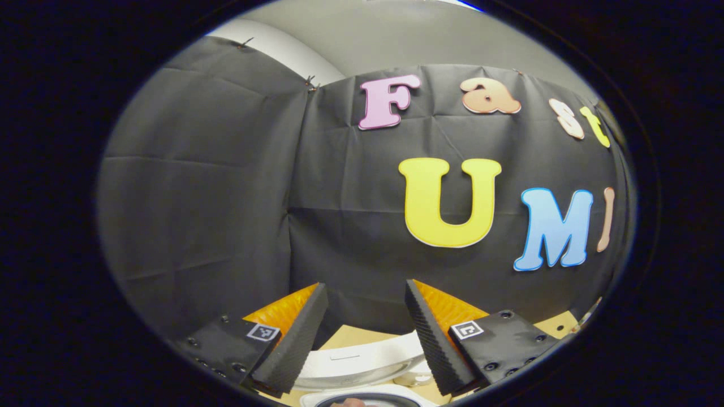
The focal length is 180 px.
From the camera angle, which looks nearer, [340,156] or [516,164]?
[516,164]

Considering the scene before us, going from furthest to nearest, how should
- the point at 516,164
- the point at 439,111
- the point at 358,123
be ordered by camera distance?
the point at 358,123 > the point at 439,111 > the point at 516,164

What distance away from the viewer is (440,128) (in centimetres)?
57.9

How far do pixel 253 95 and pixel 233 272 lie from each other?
868 mm

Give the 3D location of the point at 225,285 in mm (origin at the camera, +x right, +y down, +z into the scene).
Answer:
(-530, 342, 481)

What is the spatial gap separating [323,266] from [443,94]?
99.5 cm

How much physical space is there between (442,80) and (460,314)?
931 millimetres

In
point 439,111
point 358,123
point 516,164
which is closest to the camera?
point 516,164

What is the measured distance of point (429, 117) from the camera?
600mm

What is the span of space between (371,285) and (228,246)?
1.901ft

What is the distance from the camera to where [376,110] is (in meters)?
0.694

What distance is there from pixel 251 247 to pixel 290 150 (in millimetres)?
544

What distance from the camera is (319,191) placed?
748mm

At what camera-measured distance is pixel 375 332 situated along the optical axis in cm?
62.2

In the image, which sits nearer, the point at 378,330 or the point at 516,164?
the point at 516,164

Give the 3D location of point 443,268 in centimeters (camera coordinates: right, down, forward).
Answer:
(27.2, 24.0, 54.1)

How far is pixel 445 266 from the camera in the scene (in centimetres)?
53.8

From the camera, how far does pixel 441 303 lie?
102mm

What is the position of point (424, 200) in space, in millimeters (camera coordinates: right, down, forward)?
(203, -25, 582)

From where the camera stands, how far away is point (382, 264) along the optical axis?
0.630 m

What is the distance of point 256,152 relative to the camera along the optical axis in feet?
2.081

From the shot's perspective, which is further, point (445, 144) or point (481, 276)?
point (445, 144)

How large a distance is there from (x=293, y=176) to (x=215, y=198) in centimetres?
40.2
